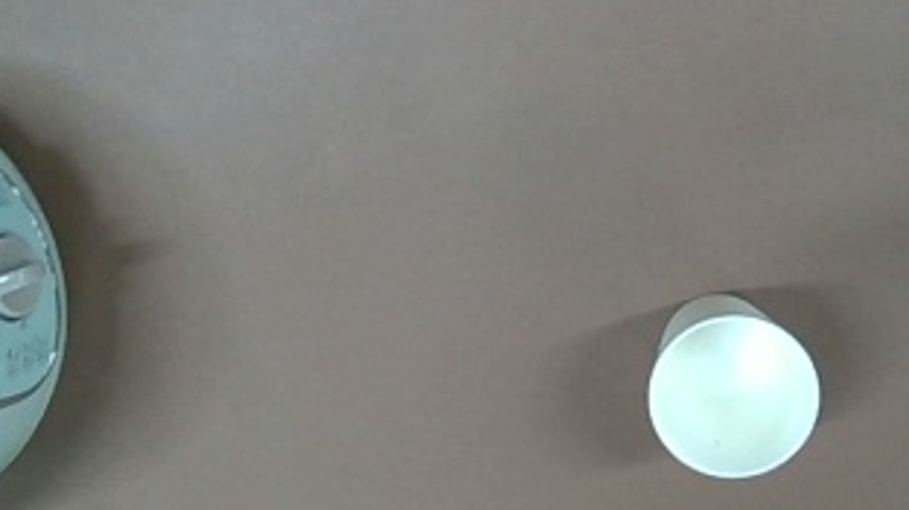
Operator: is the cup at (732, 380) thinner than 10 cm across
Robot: yes
